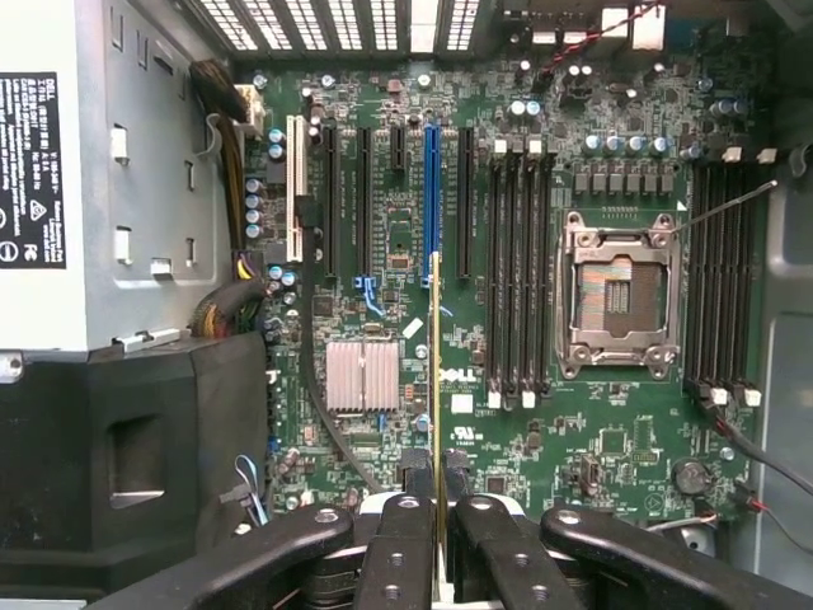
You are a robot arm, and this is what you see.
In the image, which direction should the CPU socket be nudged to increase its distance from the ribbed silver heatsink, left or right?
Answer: right
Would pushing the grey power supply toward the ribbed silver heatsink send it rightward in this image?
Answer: yes
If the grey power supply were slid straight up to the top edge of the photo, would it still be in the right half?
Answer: no
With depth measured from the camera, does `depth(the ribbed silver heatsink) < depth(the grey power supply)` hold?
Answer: no
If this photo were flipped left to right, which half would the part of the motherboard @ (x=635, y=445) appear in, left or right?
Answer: left
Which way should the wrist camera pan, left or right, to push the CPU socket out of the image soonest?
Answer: left
